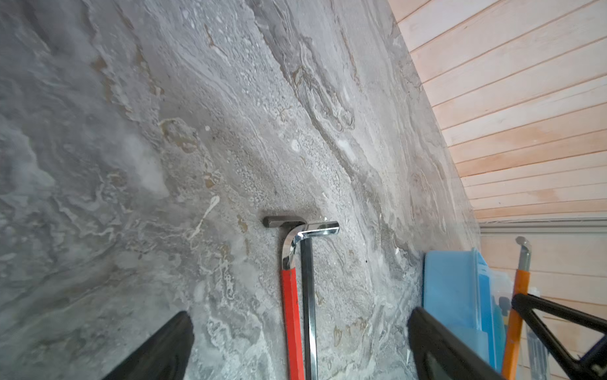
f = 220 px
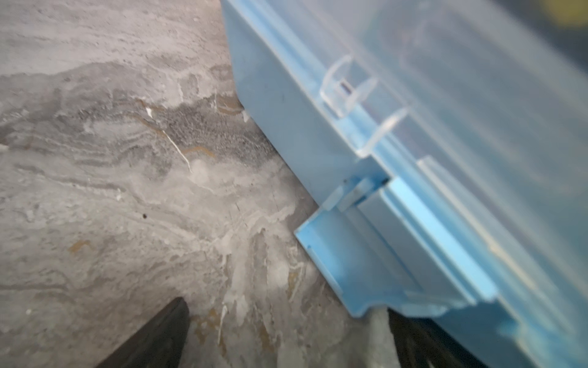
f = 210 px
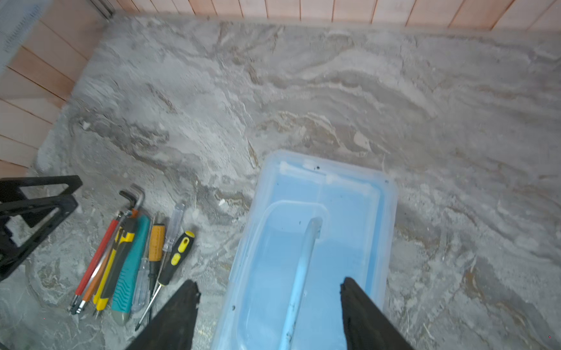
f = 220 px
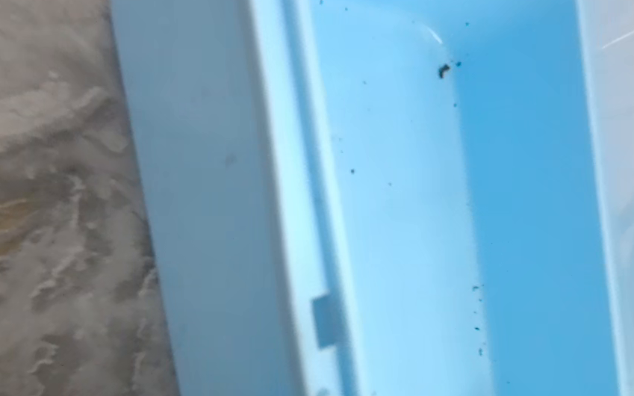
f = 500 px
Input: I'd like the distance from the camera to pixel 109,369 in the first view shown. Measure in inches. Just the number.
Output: 3.8
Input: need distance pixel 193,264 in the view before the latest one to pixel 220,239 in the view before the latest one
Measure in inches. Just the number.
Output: 2.3
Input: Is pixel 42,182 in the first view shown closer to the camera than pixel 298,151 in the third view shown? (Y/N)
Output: Y.
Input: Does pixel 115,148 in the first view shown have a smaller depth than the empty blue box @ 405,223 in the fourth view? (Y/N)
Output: Y.
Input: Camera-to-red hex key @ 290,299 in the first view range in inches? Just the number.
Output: 6.5
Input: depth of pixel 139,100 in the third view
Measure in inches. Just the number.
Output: 18.0
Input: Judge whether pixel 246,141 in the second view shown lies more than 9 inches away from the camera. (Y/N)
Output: N.
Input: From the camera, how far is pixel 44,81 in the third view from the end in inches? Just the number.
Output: 5.2
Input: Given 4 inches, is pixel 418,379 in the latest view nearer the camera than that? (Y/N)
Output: N.
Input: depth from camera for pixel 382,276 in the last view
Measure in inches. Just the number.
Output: 6.8
